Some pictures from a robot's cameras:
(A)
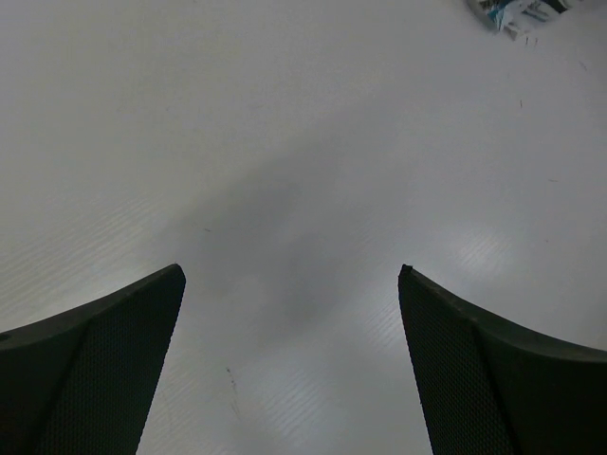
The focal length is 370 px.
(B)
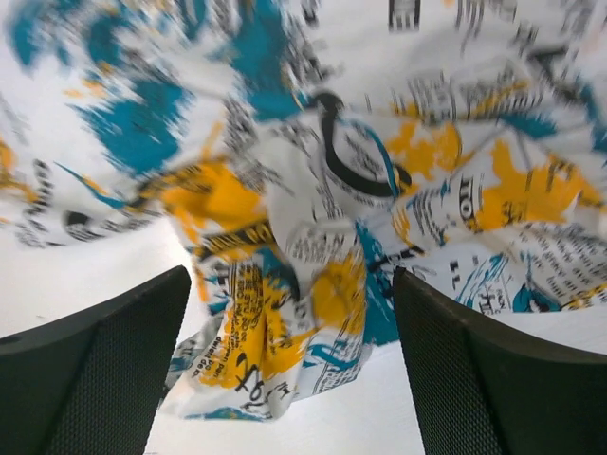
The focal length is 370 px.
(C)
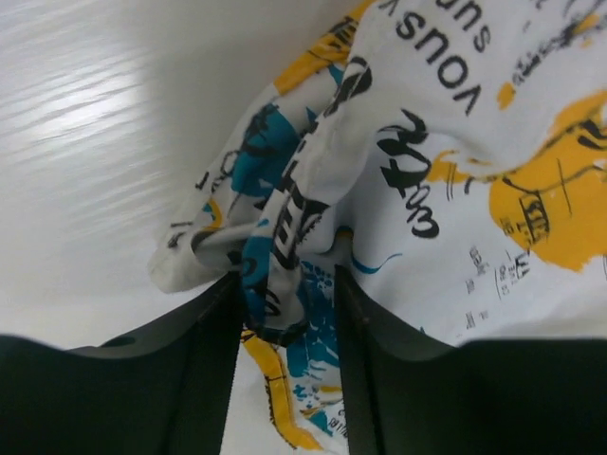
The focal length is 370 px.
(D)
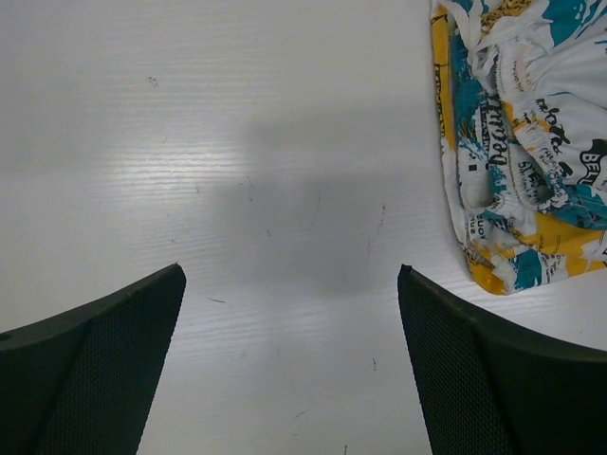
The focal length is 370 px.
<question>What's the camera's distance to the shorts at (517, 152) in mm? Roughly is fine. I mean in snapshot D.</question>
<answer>That's 286 mm.</answer>
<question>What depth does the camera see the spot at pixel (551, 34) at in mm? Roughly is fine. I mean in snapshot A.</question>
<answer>I'd estimate 451 mm.</answer>
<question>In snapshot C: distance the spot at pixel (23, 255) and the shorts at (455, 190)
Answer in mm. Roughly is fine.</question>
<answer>My estimate is 157 mm.</answer>
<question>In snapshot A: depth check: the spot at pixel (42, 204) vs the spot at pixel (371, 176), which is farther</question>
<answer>I think the spot at pixel (371, 176).</answer>
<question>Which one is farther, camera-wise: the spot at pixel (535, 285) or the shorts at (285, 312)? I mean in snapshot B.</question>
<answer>Looks like the spot at pixel (535, 285).</answer>
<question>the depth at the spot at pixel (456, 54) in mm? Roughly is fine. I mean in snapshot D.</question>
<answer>The spot at pixel (456, 54) sits about 280 mm away.</answer>
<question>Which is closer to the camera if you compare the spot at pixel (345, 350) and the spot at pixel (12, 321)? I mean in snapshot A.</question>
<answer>I'd say the spot at pixel (12, 321).</answer>
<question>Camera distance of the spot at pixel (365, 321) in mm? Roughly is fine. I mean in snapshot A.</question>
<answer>I'd say 350 mm.</answer>
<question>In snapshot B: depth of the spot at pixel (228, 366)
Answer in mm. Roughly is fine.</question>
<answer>It's about 194 mm away.</answer>
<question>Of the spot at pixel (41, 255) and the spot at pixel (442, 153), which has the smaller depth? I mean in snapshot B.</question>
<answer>The spot at pixel (442, 153) is closer to the camera.</answer>
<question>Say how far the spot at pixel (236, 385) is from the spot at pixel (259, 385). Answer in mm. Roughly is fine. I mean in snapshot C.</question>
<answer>Estimated: 12 mm.</answer>
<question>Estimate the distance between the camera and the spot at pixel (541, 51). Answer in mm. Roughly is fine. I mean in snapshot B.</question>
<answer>It's roughly 241 mm from the lens.</answer>
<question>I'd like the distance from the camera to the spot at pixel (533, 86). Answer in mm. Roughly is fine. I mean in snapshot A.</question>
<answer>The depth is 436 mm.</answer>
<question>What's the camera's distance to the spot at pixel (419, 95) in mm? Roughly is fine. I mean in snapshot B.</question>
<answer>It's roughly 248 mm from the lens.</answer>
